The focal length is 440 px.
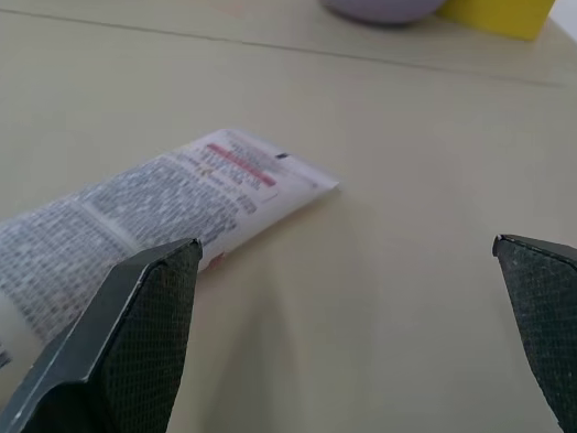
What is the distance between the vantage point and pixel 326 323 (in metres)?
0.131

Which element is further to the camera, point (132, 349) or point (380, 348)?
point (380, 348)

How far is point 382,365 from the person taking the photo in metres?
0.121

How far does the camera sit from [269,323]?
13.0 cm

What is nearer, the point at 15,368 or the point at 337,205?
the point at 15,368

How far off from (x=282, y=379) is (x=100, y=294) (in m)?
0.064

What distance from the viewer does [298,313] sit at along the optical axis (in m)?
0.133

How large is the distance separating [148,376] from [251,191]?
3.66 inches

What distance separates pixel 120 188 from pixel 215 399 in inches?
2.88

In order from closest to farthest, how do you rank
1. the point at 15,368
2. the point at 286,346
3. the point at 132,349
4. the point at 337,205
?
the point at 132,349 < the point at 15,368 < the point at 286,346 < the point at 337,205

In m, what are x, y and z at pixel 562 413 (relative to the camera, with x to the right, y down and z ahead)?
(0.048, 0.034, 0.072)

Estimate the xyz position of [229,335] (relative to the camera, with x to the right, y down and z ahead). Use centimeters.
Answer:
(-1.7, 3.4, 12.6)

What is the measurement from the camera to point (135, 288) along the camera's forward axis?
70 millimetres

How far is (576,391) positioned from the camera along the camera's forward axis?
68mm

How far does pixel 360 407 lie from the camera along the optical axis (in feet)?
0.365

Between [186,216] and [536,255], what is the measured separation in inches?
3.84

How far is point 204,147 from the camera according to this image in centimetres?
17.0

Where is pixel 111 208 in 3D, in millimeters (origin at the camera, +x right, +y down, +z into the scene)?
(-53, -2, 134)

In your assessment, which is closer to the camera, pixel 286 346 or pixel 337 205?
pixel 286 346

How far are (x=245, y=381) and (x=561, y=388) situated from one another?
0.244ft

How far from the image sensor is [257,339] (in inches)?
4.94

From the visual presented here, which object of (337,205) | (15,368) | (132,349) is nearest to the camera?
(132,349)

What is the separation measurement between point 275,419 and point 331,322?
3.4cm
